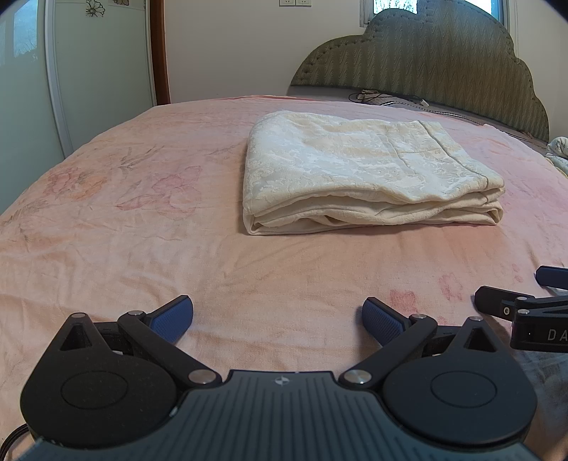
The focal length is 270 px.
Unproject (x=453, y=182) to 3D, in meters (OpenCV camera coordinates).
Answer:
(0.161, -0.053, 0.209)

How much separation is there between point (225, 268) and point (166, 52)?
162.3 centimetres

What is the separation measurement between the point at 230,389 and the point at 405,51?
165.2 cm

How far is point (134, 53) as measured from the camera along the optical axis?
94.7cm

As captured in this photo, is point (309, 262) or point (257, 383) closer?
point (257, 383)

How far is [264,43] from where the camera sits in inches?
45.74

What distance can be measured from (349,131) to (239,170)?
0.150m

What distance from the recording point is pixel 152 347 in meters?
0.072

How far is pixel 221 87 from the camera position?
4.339ft

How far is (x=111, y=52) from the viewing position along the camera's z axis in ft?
2.502

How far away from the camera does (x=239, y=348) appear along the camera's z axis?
0.408ft

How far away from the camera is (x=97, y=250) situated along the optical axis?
16.8cm

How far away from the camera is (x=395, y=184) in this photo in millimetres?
207

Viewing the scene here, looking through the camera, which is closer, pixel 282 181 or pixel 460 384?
pixel 460 384

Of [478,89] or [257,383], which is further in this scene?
[478,89]

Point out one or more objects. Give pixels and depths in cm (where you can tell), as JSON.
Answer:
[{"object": "white wardrobe doors", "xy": [89, 71], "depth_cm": 65.9}, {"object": "green padded headboard", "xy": [419, 53], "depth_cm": 108.8}, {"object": "pants", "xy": [369, 170]}, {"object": "pink flowered bedspread", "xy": [124, 213], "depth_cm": 21.0}]

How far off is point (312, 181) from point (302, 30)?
1.430 m

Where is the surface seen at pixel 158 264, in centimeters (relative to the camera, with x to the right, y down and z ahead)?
(-8.4, 1.7, 16.5)
